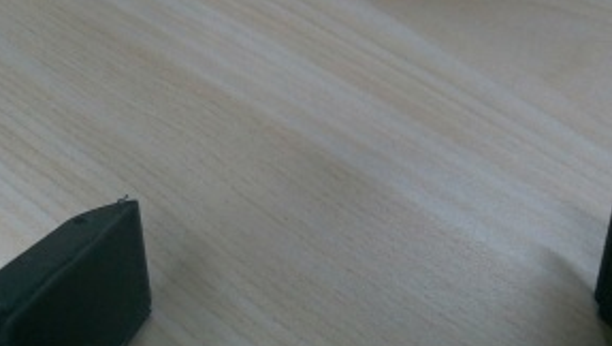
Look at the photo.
I'd like the distance from the camera to the spot at pixel [246, 148]. Round it. Tell me briefly.
Its depth is about 12 cm.
Verify: the spot at pixel [544, 304] has smaller depth from the camera than the spot at pixel [578, 107]. Answer yes or no.
yes
is the spot at pixel [534, 300] closer than 20 cm to the camera
Answer yes or no.
yes
If you stretched a string from the spot at pixel [246, 148] straight to the spot at pixel [578, 107], how long would it be? Round it. Tell me briefly.
~9 cm
What's the camera's distance to the spot at pixel [293, 131]? Round it. Tell me briefly.
Estimated at 12 cm.
Does the spot at pixel [205, 101] lie beyond 9.1 cm of the camera? Answer yes or no.
yes
I'd like the distance from the camera to the spot at pixel [160, 84]. Round it. Tell me briefly.
13 cm from the camera.
